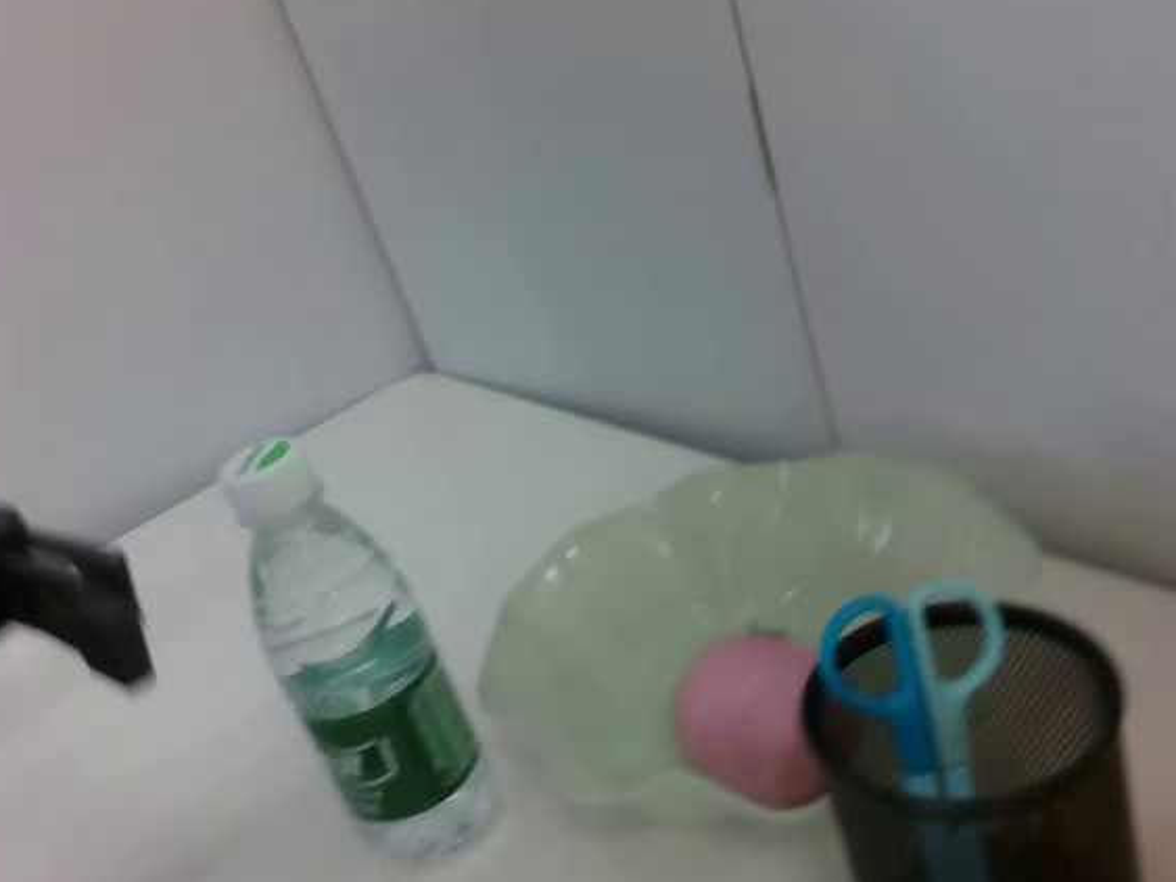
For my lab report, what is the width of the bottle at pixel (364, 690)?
57 millimetres.

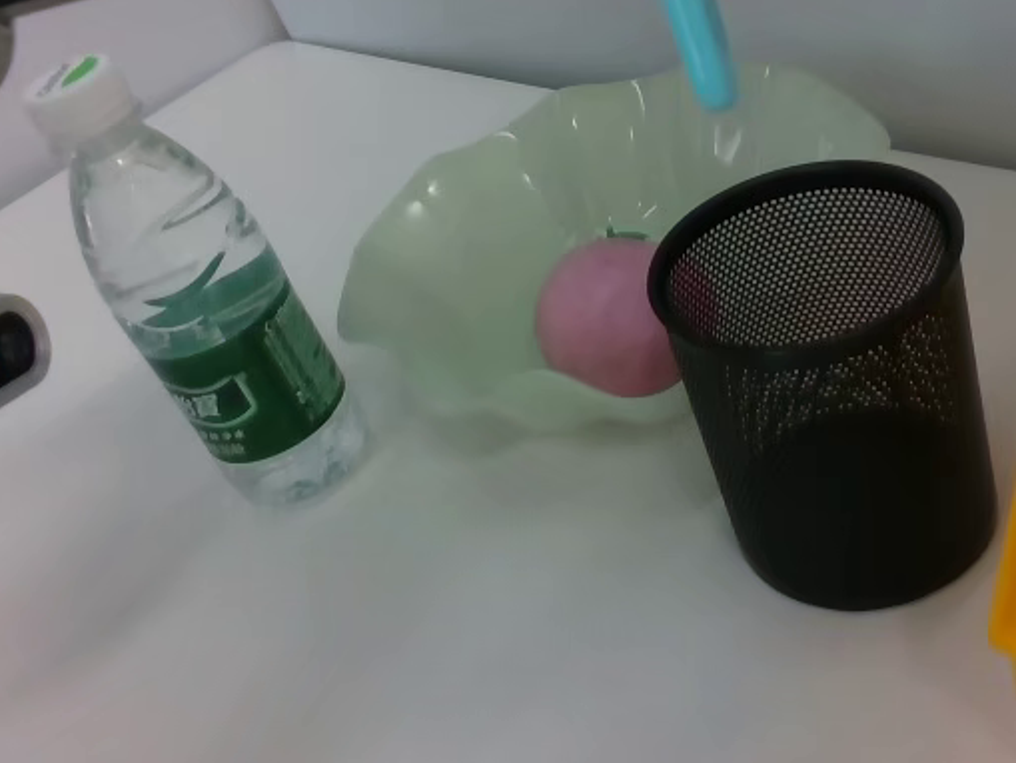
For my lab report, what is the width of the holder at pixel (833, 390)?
75 millimetres.

